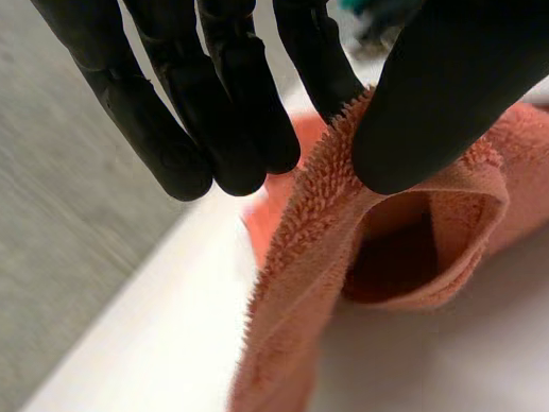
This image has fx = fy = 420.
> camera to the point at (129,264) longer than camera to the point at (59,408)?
yes
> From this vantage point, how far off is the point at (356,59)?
28.9 inches
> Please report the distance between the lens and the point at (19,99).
23.8 inches
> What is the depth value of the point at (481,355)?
8.5 inches
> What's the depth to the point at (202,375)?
14.3 inches
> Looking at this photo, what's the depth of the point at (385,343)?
10.3 inches
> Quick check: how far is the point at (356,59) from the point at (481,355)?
24.5 inches
